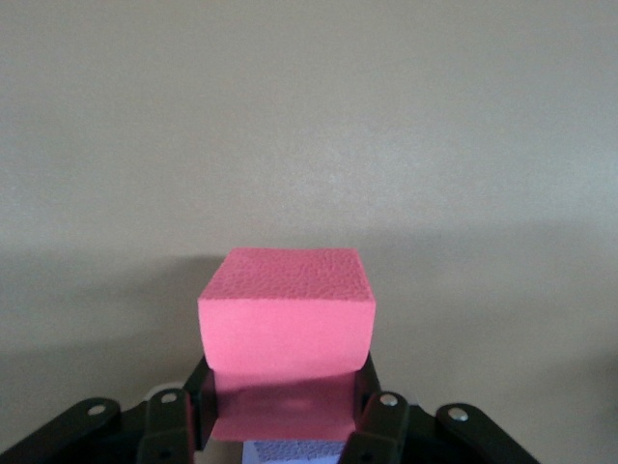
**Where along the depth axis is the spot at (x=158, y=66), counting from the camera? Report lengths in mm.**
219 mm

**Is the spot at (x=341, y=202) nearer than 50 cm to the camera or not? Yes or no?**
yes

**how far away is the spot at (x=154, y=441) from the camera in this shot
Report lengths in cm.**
8.8 cm

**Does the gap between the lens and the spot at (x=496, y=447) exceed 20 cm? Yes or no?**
no

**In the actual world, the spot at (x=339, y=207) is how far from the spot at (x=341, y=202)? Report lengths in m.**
0.004 m

